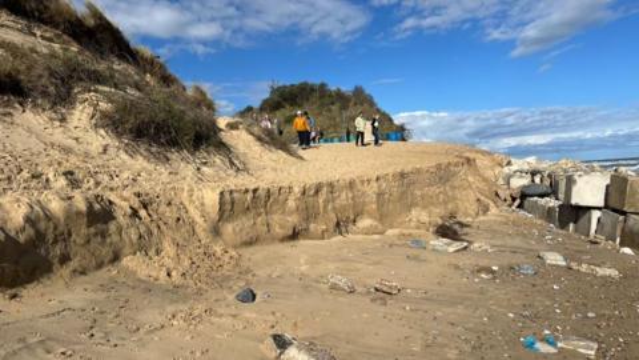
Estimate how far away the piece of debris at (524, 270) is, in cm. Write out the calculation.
Endpoints: (513, 269), (535, 269)
Physical span ~ 34.9 cm
Span in pixels = 535 - 513 = 22 px
Focal length ~ 610 px
Depth = focal length * physical span / span in pixels = 610 * 34.9 / 22 = 967.7 cm
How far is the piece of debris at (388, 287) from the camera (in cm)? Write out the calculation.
Endpoints: (374, 284), (401, 291)
Physical span ~ 35.5 cm
Span in pixels = sqrt((401 - 374)**2 + (291 - 284)**2) = 28 px
Depth = focal length * physical span / span in pixels = 610 * 35.5 / 28 = 773.4 cm
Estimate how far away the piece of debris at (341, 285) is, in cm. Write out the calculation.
Endpoints: (327, 280), (355, 287)
Physical span ~ 37.1 cm
Span in pixels = sqrt((355 - 327)**2 + (287 - 280)**2) = 29 px
Depth = focal length * physical span / span in pixels = 610 * 37.1 / 29 = 780.4 cm
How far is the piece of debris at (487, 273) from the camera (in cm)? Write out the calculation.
Endpoints: (474, 270), (498, 270)
Physical span ~ 37.0 cm
Span in pixels = 498 - 474 = 24 px
Depth = focal length * physical span / span in pixels = 610 * 37.0 / 24 = 940.4 cm
